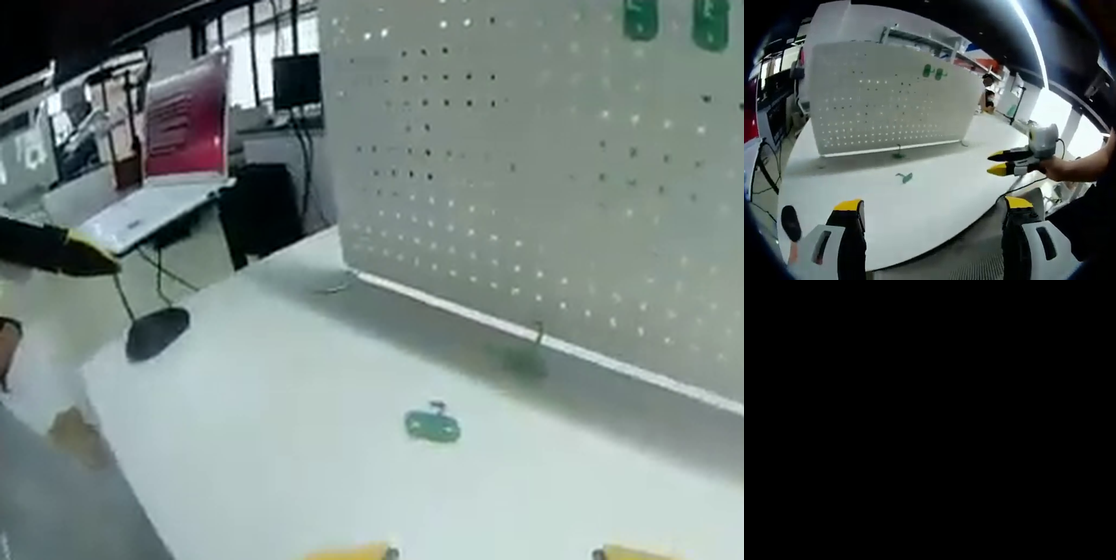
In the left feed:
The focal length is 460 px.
### Is the pegboard seen at (720, 215) nearer the camera than the monitor seen at (190, 122), or is it the reverse?
A. the monitor
B. the pegboard
B. the pegboard

### What's the camera depth reading for the spot at (278, 274)?
A. 187 millimetres
B. 99 millimetres
C. 354 millimetres
D. 672 millimetres
D. 672 millimetres

### In this image, which is closer: the spot at (333, 105) or the spot at (647, 292)?
A. the spot at (647, 292)
B. the spot at (333, 105)
A. the spot at (647, 292)

### I want the one farther from the camera, the spot at (577, 77) or the spot at (311, 83).
A. the spot at (311, 83)
B. the spot at (577, 77)
A. the spot at (311, 83)

### What is the depth value of the spot at (399, 470)?
A. 320 millimetres
B. 473 millimetres
A. 320 millimetres

